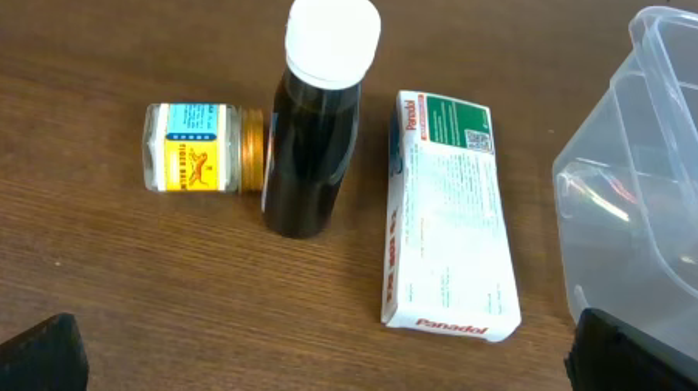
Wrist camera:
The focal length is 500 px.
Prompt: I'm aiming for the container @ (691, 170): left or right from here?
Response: Right.

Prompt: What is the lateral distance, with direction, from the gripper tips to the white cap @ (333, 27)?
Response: 0.1 centimeters right.

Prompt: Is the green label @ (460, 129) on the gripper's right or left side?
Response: Right.

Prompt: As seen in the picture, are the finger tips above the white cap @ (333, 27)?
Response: Nope.

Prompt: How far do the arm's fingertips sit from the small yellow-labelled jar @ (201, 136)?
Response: Around 13.6 centimeters.

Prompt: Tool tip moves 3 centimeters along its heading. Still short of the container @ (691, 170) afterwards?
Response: Yep.

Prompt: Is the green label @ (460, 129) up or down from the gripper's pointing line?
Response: Down.

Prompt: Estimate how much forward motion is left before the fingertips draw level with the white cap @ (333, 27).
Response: Around 9.2 centimeters.

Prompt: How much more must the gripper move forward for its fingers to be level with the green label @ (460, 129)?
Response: Around 16.7 centimeters.

